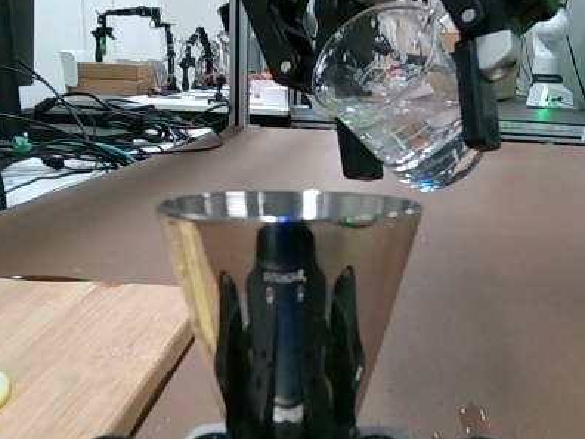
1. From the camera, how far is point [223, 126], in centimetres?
142.5
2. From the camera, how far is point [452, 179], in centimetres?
24.6
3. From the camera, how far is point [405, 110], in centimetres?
23.7
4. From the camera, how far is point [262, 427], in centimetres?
10.1
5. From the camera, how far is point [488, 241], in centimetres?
56.4
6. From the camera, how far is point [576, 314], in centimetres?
40.0
